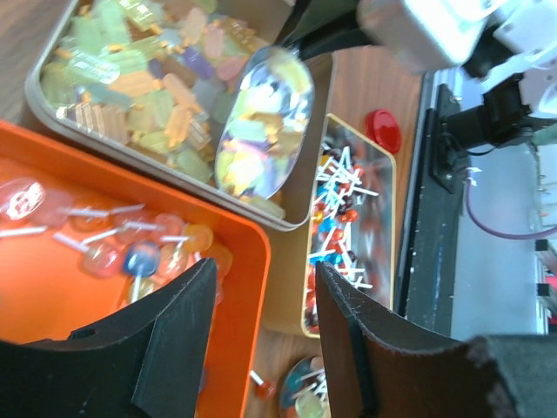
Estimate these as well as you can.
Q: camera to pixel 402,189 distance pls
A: Approx. 0.466 meters.
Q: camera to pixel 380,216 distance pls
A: Approx. 0.360 meters.
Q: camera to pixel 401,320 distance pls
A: Approx. 0.084 meters.
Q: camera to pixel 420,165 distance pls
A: Approx. 0.510 meters.
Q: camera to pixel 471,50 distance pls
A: Approx. 0.120 meters.
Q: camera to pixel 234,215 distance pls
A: Approx. 0.212 meters.
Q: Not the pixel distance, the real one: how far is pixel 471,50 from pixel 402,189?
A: Approx. 0.360 meters.
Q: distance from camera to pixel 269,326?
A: Approx. 0.276 meters.
